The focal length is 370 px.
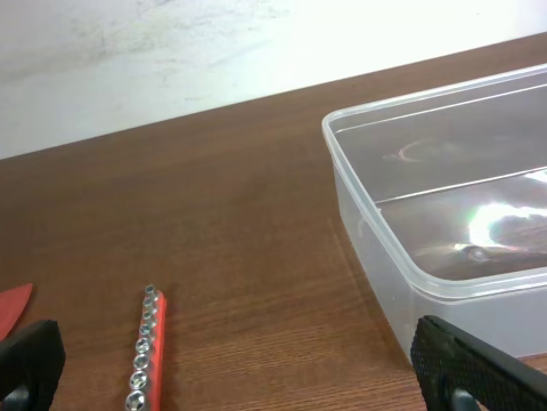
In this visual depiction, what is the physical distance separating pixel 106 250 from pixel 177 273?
96 millimetres

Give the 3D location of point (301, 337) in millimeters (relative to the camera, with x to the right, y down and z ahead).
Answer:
(19, 95, 268)

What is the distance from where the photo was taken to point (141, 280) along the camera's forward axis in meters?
0.333

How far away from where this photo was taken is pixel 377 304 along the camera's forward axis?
0.922ft

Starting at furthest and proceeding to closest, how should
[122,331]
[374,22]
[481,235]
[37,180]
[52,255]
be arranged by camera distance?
[374,22]
[37,180]
[52,255]
[481,235]
[122,331]

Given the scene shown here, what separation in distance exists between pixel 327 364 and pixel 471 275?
129 millimetres

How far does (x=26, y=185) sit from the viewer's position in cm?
51.4

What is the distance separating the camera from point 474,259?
0.298 meters

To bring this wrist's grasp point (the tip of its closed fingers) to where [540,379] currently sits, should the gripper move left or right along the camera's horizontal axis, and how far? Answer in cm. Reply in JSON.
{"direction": "right", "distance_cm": 5.4}

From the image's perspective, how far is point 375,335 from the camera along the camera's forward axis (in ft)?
0.862

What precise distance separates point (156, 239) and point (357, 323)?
0.215 metres

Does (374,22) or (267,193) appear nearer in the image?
(267,193)

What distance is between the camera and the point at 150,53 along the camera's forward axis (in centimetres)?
55.5

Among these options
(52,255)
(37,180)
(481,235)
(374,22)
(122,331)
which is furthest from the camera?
(374,22)

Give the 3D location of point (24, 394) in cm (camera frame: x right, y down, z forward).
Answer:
(-5.5, 4.2, 7.7)

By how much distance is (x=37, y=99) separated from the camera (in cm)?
56.4

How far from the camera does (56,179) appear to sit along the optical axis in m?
0.511

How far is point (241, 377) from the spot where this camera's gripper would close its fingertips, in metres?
0.177

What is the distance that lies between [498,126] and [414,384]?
223mm

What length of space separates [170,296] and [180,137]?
0.991 feet

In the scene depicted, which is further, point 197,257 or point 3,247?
point 3,247

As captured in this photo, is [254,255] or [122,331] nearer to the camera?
[122,331]

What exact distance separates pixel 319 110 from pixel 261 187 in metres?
0.188

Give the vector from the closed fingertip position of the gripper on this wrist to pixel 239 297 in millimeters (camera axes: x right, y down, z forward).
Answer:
(-19, 42, 208)

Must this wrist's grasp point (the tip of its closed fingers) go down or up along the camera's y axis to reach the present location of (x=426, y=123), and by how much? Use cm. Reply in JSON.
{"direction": "up", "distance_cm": 10.1}

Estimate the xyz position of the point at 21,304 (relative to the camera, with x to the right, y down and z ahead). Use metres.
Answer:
(-0.239, 0.094, 0.328)

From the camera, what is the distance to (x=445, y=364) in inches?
3.35
